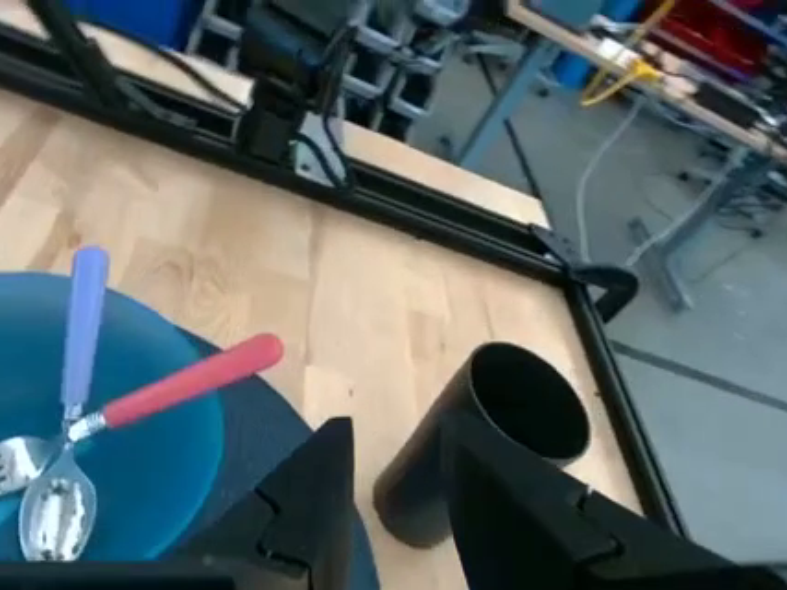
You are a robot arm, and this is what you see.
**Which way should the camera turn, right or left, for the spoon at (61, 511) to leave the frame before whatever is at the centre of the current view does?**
Right.

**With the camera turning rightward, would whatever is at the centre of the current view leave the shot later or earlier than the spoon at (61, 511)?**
Later.

